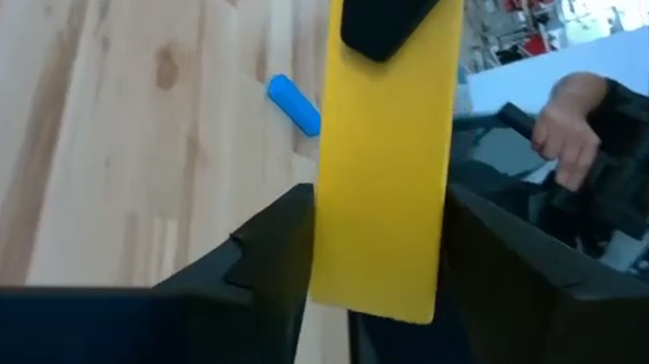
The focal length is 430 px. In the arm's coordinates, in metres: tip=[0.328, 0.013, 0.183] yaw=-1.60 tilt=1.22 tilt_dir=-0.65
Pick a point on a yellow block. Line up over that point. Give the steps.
Yellow block: at (386, 129)
Where the gripper would land: (8, 283)
Gap right in the image ≈ -0.016 m (measured parallel to the ground, though from here the point appears right of the landing spot)
Gap up in the image ≈ 0.012 m
Image right, in the arm's axes = (cos(yaw), sin(yaw)) = (cos(-1.60), sin(-1.60)) = (-0.029, -1.000)
Image up, in the arm's axes = (-sin(yaw), cos(yaw)) = (1.000, -0.029)
Move = gap right × image right + gap up × image up = -0.016 × (-0.029, -1.000) + 0.012 × (1.000, -0.029) = (0.012, 0.016) m
New position = tip + move = (0.328, 0.013) + (0.012, 0.016) = (0.340, 0.029) m
Length of the move = √(0.012² + 0.016²) = 0.02000 m
Lined up already (within 0.02 m)? 0.02000 ≥ 0.02, so no
